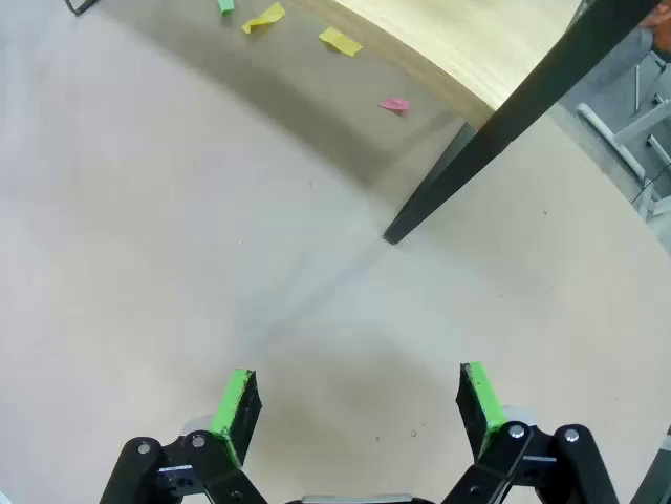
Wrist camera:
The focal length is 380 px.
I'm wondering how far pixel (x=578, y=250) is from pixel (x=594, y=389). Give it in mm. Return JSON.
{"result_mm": 105}
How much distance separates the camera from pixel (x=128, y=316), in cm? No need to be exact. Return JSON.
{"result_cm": 25}
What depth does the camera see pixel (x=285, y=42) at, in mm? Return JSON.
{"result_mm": 285}
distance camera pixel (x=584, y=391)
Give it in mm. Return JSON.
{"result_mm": 225}
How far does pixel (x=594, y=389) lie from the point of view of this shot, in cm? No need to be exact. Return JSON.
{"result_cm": 22}
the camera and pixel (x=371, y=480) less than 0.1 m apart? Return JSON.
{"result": false}
